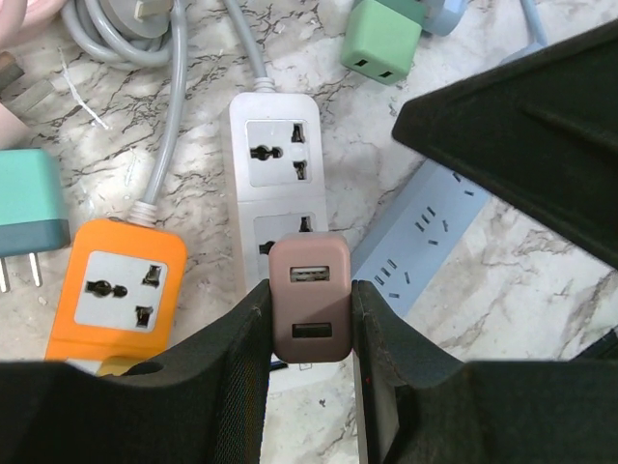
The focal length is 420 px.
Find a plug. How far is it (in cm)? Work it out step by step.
Location: (309, 290)
Opposite edges: (308, 233), (313, 361)
Span in the image = sqrt((313 - 308)**2 + (361 - 233)**2) = 128 px
Real span ~ 4.1 cm
Depth = focal length * real span / span in the image = 420 * 4.1 / 128 = 13.5 cm
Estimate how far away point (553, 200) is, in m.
0.111
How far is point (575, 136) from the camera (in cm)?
10.5
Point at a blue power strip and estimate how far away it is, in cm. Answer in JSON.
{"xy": [419, 237], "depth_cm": 25.9}
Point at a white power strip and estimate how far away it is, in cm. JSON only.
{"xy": [274, 159], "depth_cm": 21.8}
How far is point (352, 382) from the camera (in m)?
0.276
